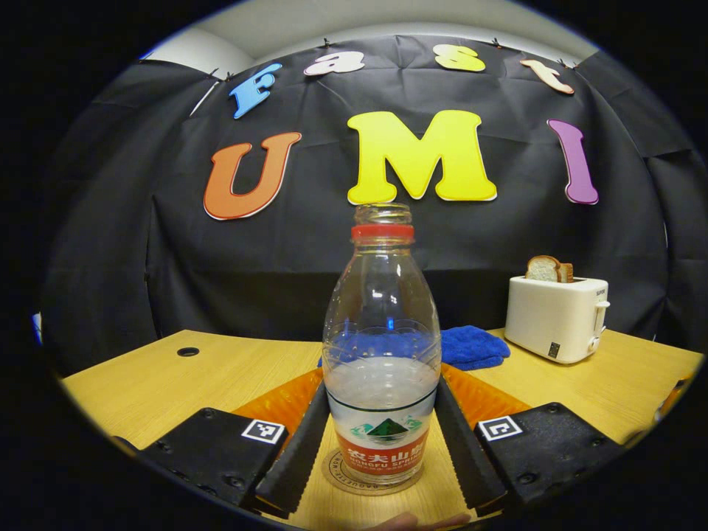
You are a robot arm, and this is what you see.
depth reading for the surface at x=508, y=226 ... 424 mm
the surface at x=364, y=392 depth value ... 83 mm
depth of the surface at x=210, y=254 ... 515 mm
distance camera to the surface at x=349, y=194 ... 482 mm
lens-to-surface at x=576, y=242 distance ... 379 mm
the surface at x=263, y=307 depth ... 510 mm
